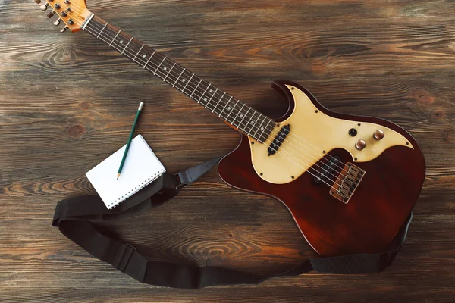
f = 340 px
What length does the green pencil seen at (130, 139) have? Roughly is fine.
18 cm
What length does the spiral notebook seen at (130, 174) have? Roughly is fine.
16 cm
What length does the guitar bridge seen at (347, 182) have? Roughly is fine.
7 cm
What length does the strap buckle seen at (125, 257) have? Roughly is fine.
6 cm
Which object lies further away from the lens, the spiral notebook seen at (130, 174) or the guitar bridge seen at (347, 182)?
the spiral notebook
